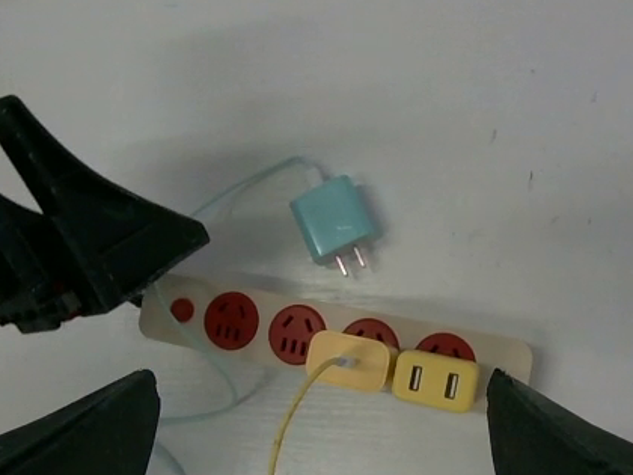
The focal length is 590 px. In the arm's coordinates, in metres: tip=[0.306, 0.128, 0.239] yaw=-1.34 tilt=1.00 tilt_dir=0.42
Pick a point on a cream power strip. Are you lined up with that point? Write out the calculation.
Cream power strip: pixel (256, 324)
Spot straight below the gripper: (415, 379)
Gap right in the image ≈ -0.106 m
Gap up in the image ≈ 0.032 m
Image right, in the arm's axes = (cos(yaw), sin(yaw)) = (cos(-1.34), sin(-1.34)) = (0.229, -0.973)
Image up, in the arm's axes = (-sin(yaw), cos(yaw)) = (0.973, 0.229)
Move = gap right × image right + gap up × image up = -0.106 × (0.229, -0.973) + 0.032 × (0.973, 0.229) = (0.007, 0.110) m
Goal = tip + move = (0.306, 0.128) + (0.007, 0.110) = (0.313, 0.238) m
Length of the move = √(0.007² + 0.110²) = 0.110 m
Lined up (within 0.02 m)? 0.110 ≥ 0.02, so no
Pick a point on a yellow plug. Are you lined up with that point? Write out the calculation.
Yellow plug: pixel (434, 380)
Spot straight below the gripper: (415, 379)
Gap right in the image ≈ 0.009 m
Gap up in the image ≈ 0.000 m
Image right, in the arm's axes = (cos(yaw), sin(yaw)) = (cos(-1.34), sin(-1.34)) = (0.229, -0.973)
Image up, in the arm's axes = (-sin(yaw), cos(yaw)) = (0.973, 0.229)
Move = gap right × image right + gap up × image up = 0.009 × (0.229, -0.973) + 0.000 × (0.973, 0.229) = (0.002, -0.009) m
Goal = tip + move = (0.306, 0.128) + (0.002, -0.009) = (0.308, 0.119) m
Length of the move = √(0.002² + (-0.009)²) = 0.009 m
Lined up (within 0.02 m)? 0.009 < 0.02, so yes
